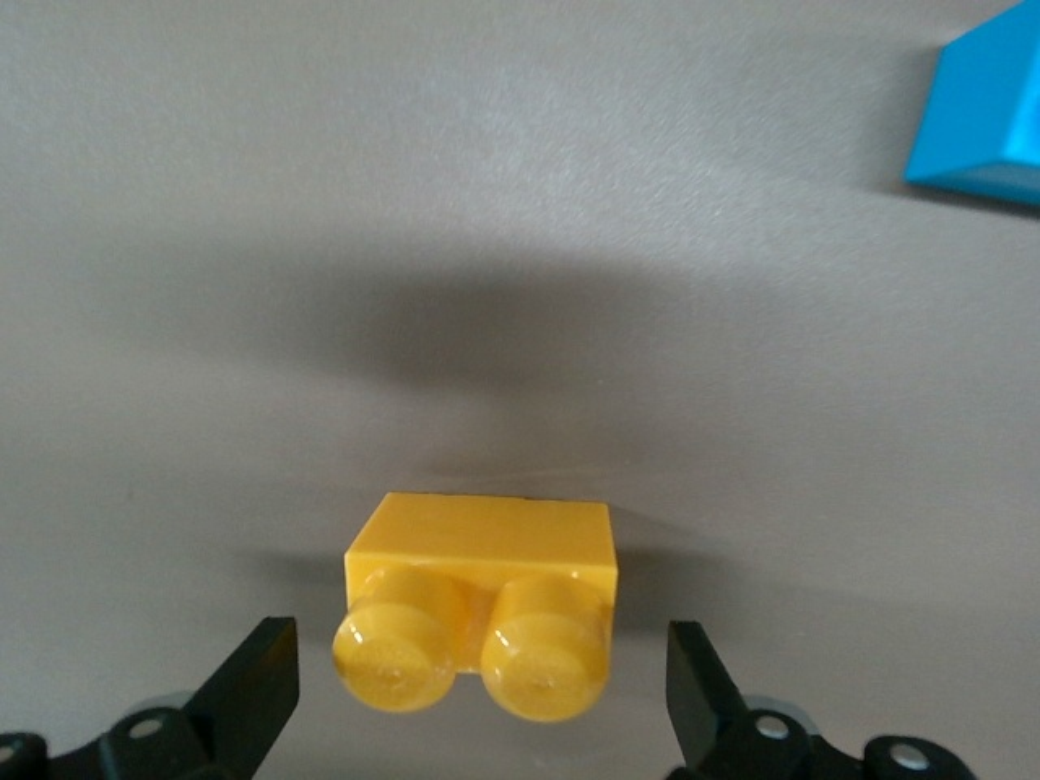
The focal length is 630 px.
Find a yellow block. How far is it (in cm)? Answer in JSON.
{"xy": [493, 585], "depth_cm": 15.0}
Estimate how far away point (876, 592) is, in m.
0.185
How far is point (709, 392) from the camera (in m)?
0.171
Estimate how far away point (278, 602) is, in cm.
19.5
